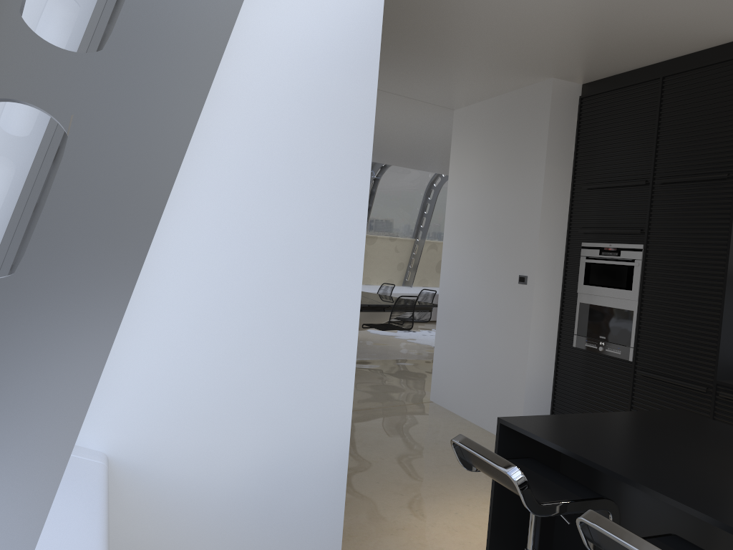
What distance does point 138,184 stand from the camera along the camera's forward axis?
0.82 m

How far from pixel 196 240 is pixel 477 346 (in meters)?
3.67

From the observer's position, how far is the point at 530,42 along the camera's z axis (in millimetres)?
4146

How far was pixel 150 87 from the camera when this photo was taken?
815 mm

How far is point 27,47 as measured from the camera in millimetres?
759

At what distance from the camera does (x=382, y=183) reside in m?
12.3

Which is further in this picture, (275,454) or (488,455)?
(275,454)

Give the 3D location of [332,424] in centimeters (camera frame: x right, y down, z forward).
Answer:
(-15, 64, 274)

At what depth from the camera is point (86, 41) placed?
2051 mm

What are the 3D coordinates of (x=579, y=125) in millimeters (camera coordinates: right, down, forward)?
(1679, -1177, 5006)

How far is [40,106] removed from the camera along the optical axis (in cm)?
77

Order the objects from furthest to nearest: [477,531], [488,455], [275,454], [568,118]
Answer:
[568,118], [477,531], [275,454], [488,455]

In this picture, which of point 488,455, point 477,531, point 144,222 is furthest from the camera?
point 477,531

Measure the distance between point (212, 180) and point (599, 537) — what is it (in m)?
1.80

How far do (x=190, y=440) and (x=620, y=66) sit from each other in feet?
12.6

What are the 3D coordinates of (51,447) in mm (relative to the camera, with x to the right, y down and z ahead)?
(-396, 218, 800)

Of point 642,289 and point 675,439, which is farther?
point 642,289

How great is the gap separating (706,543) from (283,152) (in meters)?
2.04

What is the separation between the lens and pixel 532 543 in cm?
218

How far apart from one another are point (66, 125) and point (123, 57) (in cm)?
11

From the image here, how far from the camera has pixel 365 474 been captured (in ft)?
13.7

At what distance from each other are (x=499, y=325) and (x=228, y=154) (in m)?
3.45

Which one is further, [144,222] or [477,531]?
[477,531]
